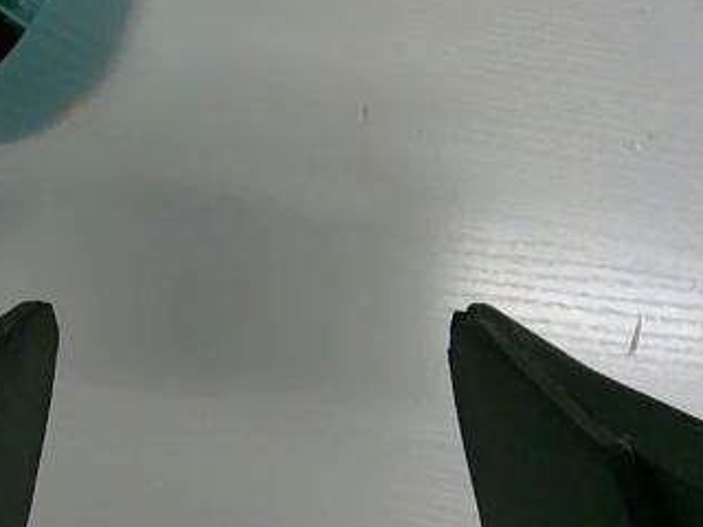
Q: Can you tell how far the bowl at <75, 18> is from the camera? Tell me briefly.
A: Depth: 274 mm.
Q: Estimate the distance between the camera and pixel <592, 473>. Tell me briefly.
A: Depth: 93 mm.
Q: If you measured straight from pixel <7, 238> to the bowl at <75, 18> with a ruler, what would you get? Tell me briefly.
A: Around 114 mm, point to point.
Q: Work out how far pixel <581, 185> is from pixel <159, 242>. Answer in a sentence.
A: The distance is about 167 mm.
